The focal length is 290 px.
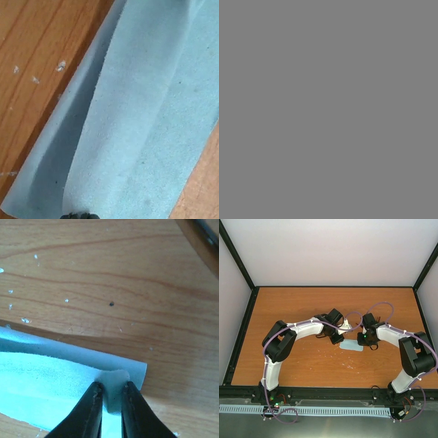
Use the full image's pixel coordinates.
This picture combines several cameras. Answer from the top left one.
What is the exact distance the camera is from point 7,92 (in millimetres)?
115

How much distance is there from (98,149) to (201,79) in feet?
0.186

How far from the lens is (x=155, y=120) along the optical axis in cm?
12.8

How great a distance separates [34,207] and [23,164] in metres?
0.018

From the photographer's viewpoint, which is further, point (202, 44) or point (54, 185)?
point (202, 44)

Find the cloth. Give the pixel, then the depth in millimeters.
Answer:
(166, 110), 130 millimeters

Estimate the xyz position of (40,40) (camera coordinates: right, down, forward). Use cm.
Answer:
(-2.9, -2.9, 12.1)

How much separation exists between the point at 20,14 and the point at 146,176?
8.6cm

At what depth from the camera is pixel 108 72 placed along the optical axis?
12.2 centimetres

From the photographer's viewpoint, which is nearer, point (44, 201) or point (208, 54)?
point (44, 201)

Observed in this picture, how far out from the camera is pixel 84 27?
126 millimetres

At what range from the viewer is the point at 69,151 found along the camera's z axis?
0.117 metres

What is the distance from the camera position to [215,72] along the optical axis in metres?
0.138

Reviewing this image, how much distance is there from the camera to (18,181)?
11.1 centimetres

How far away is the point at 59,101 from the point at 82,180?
3.3 cm

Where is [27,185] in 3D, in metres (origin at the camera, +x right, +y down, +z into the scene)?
(-0.033, 0.030, 0.112)

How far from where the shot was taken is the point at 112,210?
0.392 feet
